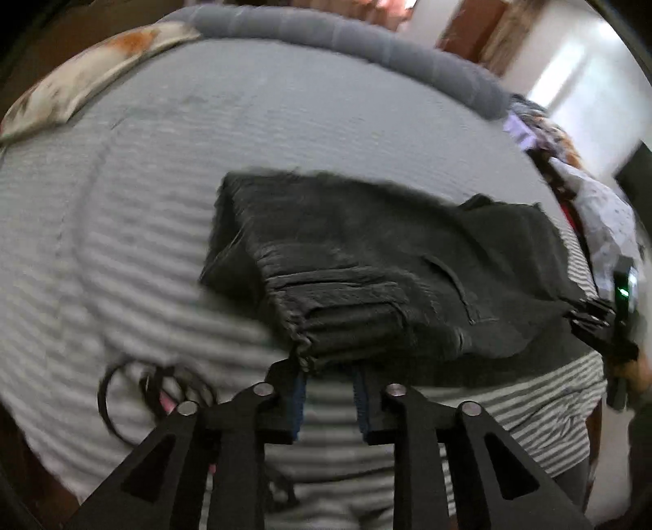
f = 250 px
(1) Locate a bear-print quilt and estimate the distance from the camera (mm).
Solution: not in this picture
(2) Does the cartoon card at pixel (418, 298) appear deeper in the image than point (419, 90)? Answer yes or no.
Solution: can't see any cartoon card
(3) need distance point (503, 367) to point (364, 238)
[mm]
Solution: 199 mm
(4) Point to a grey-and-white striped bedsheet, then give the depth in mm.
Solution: (122, 244), 159 mm
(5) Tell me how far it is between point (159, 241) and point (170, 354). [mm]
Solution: 92 mm
